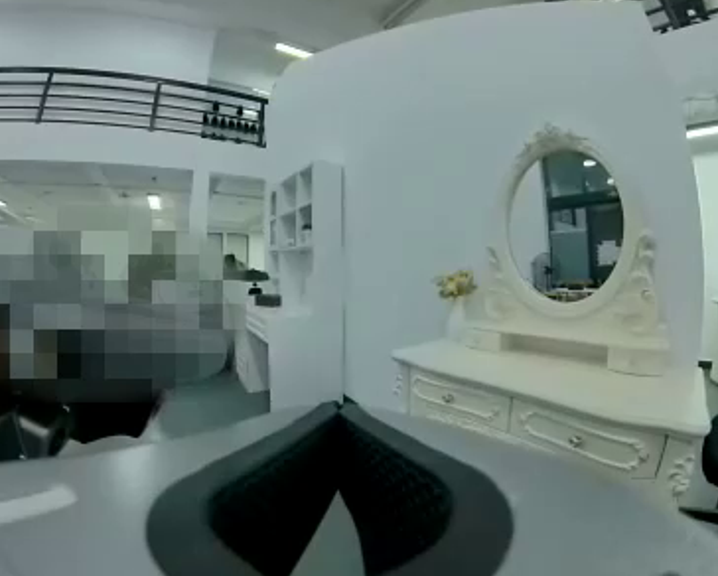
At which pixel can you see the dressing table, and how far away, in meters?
x=578, y=399, 0.63m
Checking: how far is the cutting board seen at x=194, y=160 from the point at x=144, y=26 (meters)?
I can't find the cutting board in this picture.
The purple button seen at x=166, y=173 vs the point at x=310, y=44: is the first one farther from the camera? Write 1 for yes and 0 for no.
This photo doesn't show any purple button.
